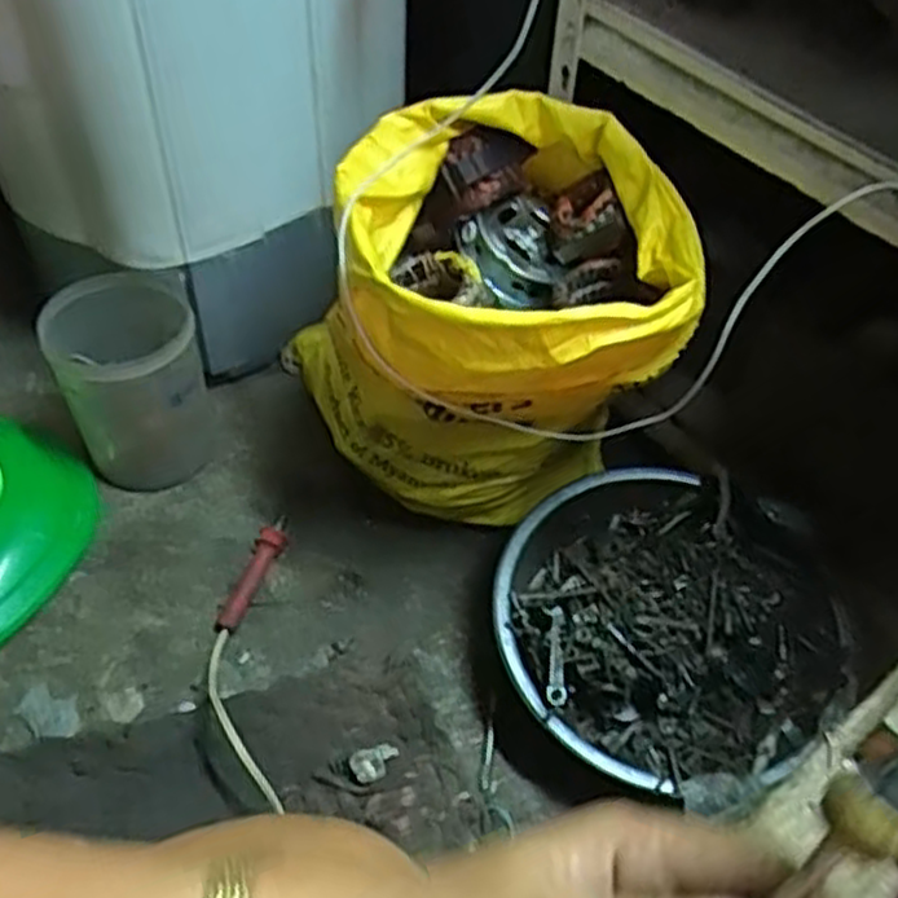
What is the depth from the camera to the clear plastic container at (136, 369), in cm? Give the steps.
Opposite edges: (91, 277), (185, 480)
Physical size across the view ≈ 22.3 cm
Size in the image = √((185 − 91)² + (480 − 277)²) = 224 px
Focal length ≈ 920 px
Depth = focal length × physical size ÷ size in the image = 920 × 22.3 ÷ 224 = 91.6 cm
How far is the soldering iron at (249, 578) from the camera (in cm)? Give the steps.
Opposite edges: (281, 520), (220, 631)
Physical size across the view ≈ 12.2 cm
Size in the image = √((281 − 220)² + (631 − 520)²) = 127 px
Depth = focal length × physical size ÷ size in the image = 920 × 12.2 ÷ 127 = 88.4 cm
